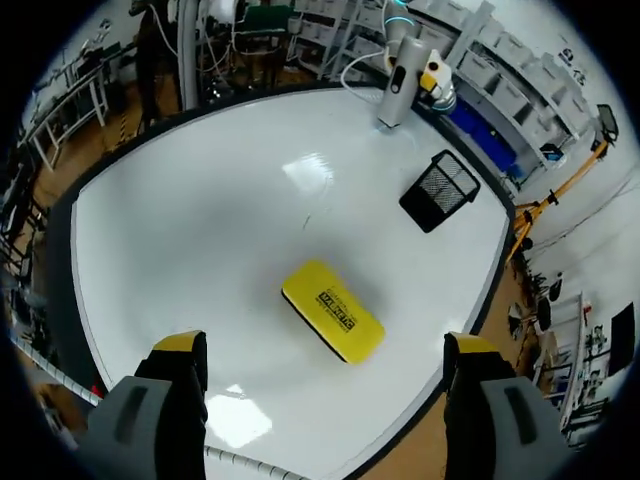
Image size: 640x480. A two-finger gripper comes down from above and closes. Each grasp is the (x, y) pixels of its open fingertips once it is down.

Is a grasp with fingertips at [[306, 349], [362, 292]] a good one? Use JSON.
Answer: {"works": true}

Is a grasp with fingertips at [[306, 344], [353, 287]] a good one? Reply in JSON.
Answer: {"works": true}

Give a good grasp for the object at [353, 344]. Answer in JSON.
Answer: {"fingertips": [[304, 337], [353, 291]]}

